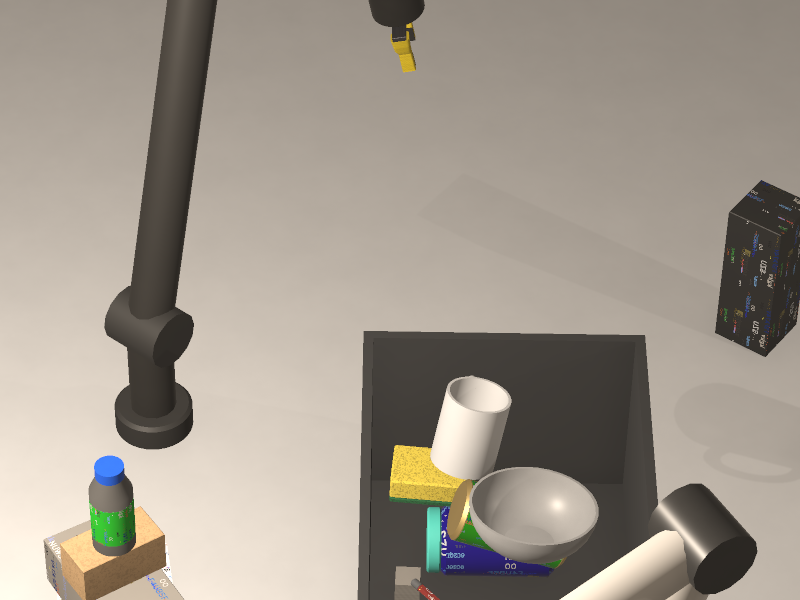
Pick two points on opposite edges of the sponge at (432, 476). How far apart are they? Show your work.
Actual size ≈ 7.9 cm
Edge pixels: (391, 473), (465, 479)
Size in the image = √((465 - 391)² + (479 - 473)²) = 74 px
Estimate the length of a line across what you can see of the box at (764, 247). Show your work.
Actual size ≈ 20.4 cm
Edge pixels: (753, 351), (772, 185)
Size in the image = √((772 - 753)² + (351 - 185)²) = 167 px
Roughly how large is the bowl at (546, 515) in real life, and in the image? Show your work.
Actual size ≈ 13.4 cm
Edge pixels: (471, 515), (597, 515)
Size in the image = 597 - 471 = 126 px
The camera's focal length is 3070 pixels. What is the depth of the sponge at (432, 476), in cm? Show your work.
Distance from the camera = focal length × actual size / size in the image = 3070 × 7.9 / 74 = 327.7 cm
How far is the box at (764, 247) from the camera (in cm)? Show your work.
Distance from the camera = focal length × actual size / size in the image = 3070 × 20.4 / 167 = 375.0 cm
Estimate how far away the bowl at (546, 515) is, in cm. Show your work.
Distance from the camera = focal length × actual size / size in the image = 3070 × 13.4 / 126 = 326.5 cm
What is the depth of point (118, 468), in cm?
306.7
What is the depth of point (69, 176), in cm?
378.4
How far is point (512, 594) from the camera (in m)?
3.280
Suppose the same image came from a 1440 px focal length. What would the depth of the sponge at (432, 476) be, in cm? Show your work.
Distance from the camera = focal length × actual size / size in the image = 1440 × 7.9 / 74 = 153.7 cm
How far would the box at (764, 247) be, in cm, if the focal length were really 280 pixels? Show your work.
Distance from the camera = focal length × actual size / size in the image = 280 × 20.4 / 167 = 34.2 cm
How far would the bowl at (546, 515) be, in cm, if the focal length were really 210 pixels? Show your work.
Distance from the camera = focal length × actual size / size in the image = 210 × 13.4 / 126 = 22.3 cm
